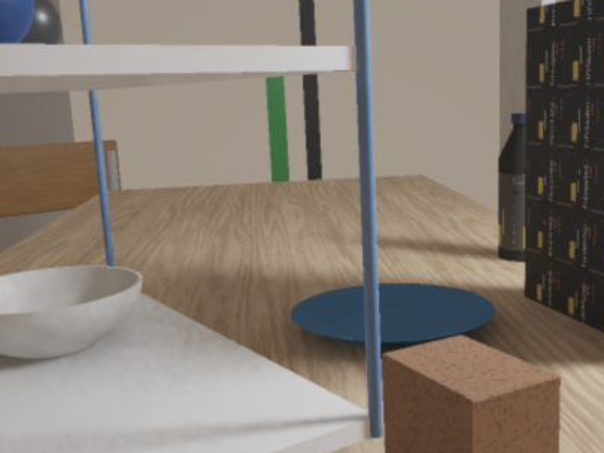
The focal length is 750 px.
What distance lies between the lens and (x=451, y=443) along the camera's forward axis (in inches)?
13.52

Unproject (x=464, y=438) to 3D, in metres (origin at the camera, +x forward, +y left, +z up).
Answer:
(0.333, -0.074, -0.097)

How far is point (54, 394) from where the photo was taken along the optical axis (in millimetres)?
556

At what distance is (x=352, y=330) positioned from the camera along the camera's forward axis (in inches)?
27.16

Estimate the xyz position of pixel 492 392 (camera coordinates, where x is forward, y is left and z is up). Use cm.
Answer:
(33.3, -8.7, -7.6)

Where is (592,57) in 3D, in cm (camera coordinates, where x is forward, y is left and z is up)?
(63.2, -25.2, 14.6)

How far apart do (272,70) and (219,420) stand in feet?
0.749

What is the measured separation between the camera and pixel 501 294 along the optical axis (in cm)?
79.3

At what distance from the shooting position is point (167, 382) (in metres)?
0.564

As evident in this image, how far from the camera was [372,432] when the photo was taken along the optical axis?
479 mm

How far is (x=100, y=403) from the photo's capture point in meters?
0.533

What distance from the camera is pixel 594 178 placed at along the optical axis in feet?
2.113

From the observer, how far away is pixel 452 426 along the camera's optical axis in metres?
0.341

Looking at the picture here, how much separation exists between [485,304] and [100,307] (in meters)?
0.346
